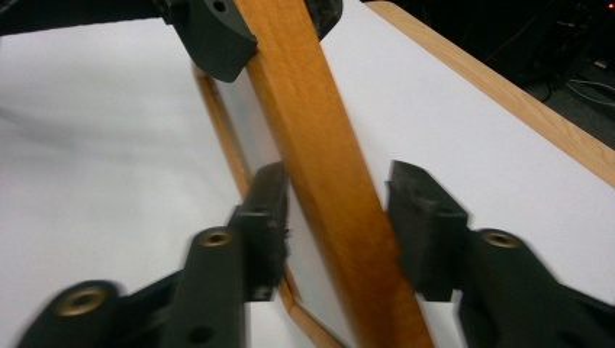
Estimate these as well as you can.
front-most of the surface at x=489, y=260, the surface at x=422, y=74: surface at x=489, y=260
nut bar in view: no
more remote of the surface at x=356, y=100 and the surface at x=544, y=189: surface at x=356, y=100
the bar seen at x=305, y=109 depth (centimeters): 8.9
